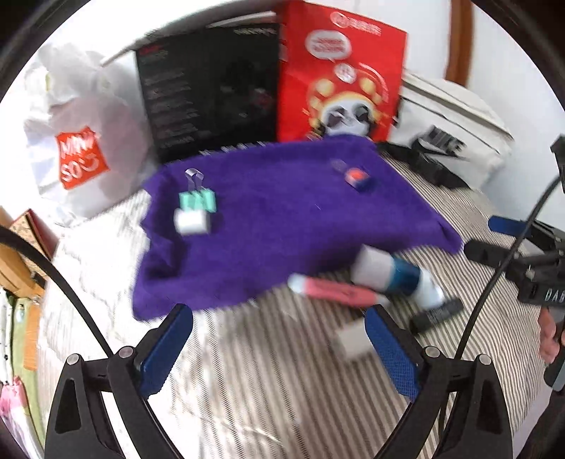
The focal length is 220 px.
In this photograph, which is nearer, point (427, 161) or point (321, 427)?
point (321, 427)

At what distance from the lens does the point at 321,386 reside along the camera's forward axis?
0.476ft

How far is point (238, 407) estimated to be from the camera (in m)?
0.13

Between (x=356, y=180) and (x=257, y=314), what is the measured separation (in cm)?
21.9

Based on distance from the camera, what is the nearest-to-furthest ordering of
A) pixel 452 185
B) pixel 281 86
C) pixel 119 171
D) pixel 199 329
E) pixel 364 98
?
pixel 199 329, pixel 119 171, pixel 281 86, pixel 364 98, pixel 452 185

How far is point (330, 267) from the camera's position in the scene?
0.20 m

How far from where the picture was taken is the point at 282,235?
0.777ft

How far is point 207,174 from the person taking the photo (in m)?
0.29

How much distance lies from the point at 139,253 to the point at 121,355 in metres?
0.20

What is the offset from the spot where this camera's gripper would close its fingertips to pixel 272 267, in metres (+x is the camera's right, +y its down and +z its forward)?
(-0.005, -0.017, 0.044)

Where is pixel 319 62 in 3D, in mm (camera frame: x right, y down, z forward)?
(61, -275, 236)

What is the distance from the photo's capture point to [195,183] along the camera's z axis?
0.28 m

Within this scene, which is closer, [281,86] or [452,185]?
[281,86]

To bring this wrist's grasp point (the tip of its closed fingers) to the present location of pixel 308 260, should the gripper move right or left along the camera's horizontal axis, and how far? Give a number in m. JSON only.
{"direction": "right", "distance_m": 0.025}

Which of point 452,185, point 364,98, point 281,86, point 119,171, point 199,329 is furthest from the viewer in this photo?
point 452,185

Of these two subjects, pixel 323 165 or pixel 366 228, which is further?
pixel 323 165

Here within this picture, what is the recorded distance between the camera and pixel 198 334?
17.2 cm

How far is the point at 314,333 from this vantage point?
0.574 ft

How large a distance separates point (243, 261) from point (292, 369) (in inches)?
4.51

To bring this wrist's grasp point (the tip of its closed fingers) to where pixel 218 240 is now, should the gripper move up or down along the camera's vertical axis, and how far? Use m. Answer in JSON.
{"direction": "up", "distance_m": 0.039}

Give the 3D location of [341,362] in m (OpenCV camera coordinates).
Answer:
(0.052, 0.098, 0.158)

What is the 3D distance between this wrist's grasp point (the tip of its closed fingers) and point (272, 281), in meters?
0.06

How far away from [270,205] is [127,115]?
0.25 metres

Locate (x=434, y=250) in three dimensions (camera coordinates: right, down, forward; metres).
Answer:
(0.201, 0.007, 0.227)

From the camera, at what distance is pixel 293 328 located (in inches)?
7.02

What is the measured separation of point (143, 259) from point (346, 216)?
230 millimetres

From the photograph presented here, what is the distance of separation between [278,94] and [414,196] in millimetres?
252
